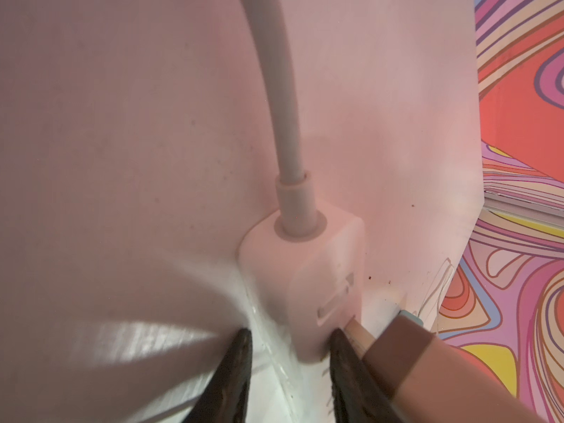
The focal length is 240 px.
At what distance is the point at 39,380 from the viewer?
0.179 ft

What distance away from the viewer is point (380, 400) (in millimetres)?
61

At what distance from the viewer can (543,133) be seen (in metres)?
0.305

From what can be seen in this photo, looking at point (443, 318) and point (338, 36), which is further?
point (443, 318)

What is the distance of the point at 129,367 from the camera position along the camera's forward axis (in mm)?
68

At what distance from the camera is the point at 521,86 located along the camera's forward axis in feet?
0.826

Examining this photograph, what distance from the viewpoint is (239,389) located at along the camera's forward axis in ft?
0.252

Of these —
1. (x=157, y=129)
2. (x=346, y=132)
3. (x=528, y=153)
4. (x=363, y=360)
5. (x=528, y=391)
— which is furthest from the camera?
(x=528, y=391)

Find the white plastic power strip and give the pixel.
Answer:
(299,279)

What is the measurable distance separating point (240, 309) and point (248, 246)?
28mm

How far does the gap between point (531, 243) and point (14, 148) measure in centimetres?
79.9

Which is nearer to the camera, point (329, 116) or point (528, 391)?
point (329, 116)

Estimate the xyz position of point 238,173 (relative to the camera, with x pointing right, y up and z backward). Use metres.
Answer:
(-0.013, 0.011, -0.072)

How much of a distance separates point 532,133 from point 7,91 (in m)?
0.485

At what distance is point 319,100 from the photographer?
0.280 ft

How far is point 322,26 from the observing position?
76mm

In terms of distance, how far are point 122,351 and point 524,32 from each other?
340 mm

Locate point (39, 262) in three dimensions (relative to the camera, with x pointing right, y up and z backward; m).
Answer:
(-0.048, -0.009, -0.048)
